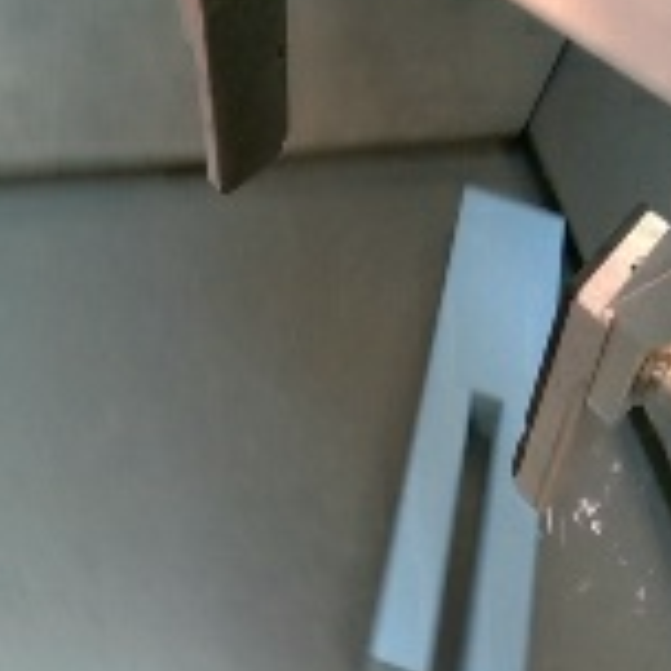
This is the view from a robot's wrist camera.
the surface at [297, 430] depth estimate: 8.9 inches
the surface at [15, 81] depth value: 10.4 inches
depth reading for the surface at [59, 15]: 10.4 inches
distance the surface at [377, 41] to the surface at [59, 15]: 4.8 inches
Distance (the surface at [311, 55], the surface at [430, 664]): 7.3 inches
